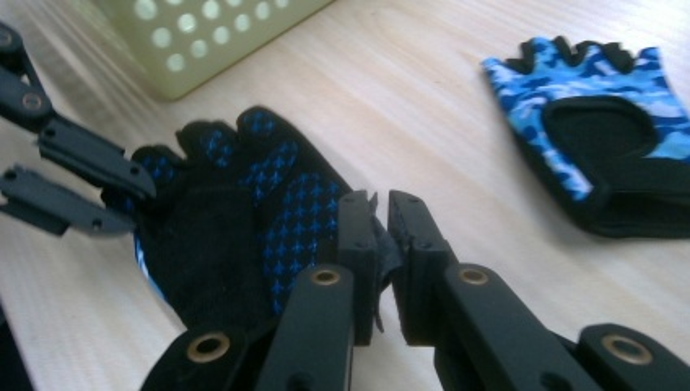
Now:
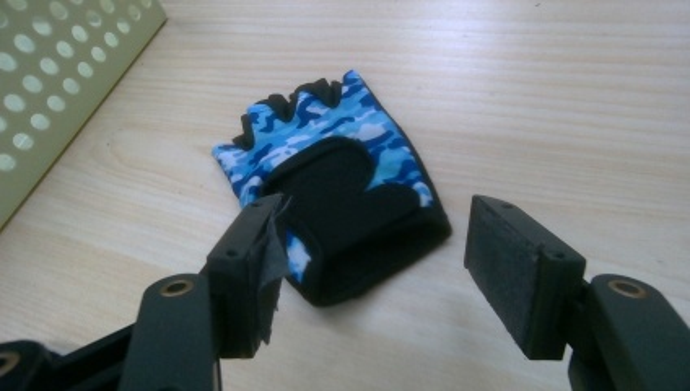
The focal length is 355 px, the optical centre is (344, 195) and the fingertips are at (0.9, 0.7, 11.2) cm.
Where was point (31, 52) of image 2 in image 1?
out of view
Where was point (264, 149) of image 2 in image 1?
[541, 79]
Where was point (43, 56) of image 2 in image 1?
out of view
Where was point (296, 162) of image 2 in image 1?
[581, 103]
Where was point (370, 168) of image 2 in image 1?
[651, 141]
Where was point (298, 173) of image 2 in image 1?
[576, 114]
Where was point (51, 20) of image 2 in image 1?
out of view
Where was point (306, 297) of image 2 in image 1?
[574, 215]
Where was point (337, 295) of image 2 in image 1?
[601, 228]
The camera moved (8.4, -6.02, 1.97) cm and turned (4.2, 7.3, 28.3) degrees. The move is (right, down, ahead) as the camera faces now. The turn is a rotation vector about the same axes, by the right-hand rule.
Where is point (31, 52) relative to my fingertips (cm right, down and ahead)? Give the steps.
Same point in image 1: out of view, so can't triangulate
Depth by eye: about 20.0 cm
Right of the camera: about -17.8 cm
Down from the camera: about -8.1 cm
From the fingertips = (right, down, depth) - fingertips = (-17.8, -8.1, 20.0) - (0.9, 0.7, 11.2) = (-18.7, -8.8, 8.8) cm
Between the fingers? no
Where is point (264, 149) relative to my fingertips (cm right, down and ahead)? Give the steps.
Same point in image 1: (541, 79)
Lens distortion: small
Without the rotation = (541, 79) rotated by (-4.2, -7.3, -28.3) degrees = (418, 48)
Parallax in x = 418 - 264 = 154 px
Pixels from centre = 418 - 344 = 74 px
Depth = (focal length * move right - pixels from centre * move ahead) / parallax = (355 * 8.4 - 74 * 1.97) / 154 = (2982 - 145.78) / 154 = 2836.22 / 154 = 18.4 cm
Right of the camera = (x - centre x) * depth / focal length = (264 - 344) * 18.4 / 355 = -4.1 cm
Down from the camera = (y - centre y) * depth / focal length = (149 - 195) * 18.4 / 355 = -2.4 cm
From the fingertips = (right, down, depth) - fingertips = (-4.1, -2.4, 18.4) - (0.9, 0.7, 11.2) = (-5.0, -3.1, 7.2) cm
Between the fingers? no
